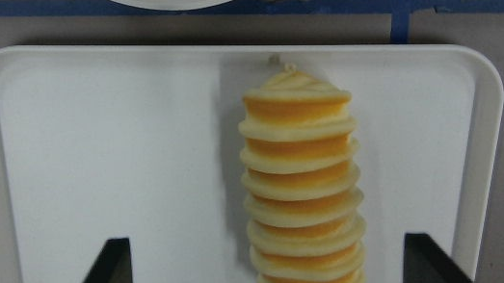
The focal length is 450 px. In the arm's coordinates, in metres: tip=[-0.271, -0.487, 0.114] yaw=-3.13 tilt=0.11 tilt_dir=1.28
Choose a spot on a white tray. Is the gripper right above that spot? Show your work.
White tray: pixel (115, 143)
Where the gripper would land: (259, 166)
Error right in the image ≈ -0.088 m
Error up in the image ≈ 0.001 m
Image right, in the arm's axes = (cos(yaw), sin(yaw)) = (cos(-3.13), sin(-3.13)) = (-1.000, -0.012)
Image up, in the arm's axes = (-sin(yaw), cos(yaw)) = (0.012, -1.000)
Move = error right × image right + error up × image up = -0.088 × (-1.000, -0.012) + 0.001 × (0.012, -1.000) = (0.088, 0.000) m
Goal = tip + move = (-0.271, -0.487) + (0.088, 0.000) = (-0.183, -0.487) m
Distance to move = √(0.088² + 0.000²) = 0.088 m
Lined up (within 0.02 m)? 0.088 ≥ 0.02, so no
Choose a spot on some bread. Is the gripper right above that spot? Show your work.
Bread: pixel (299, 191)
Where the gripper would land: (259, 166)
Error right in the image ≈ 0.021 m
Error up in the image ≈ -0.012 m
Image right, in the arm's axes = (cos(yaw), sin(yaw)) = (cos(-3.13), sin(-3.13)) = (-1.000, -0.012)
Image up, in the arm's axes = (-sin(yaw), cos(yaw)) = (0.012, -1.000)
Move = error right × image right + error up × image up = 0.021 × (-1.000, -0.012) + (-0.012) × (0.012, -1.000) = (-0.021, 0.012) m
Goal = tip + move = (-0.271, -0.487) + (-0.021, 0.012) = (-0.292, -0.475) m
Distance to move = √((-0.021)² + 0.012²) = 0.024 m
Lined up (within 0.02 m)? 0.024 ≥ 0.02, so no
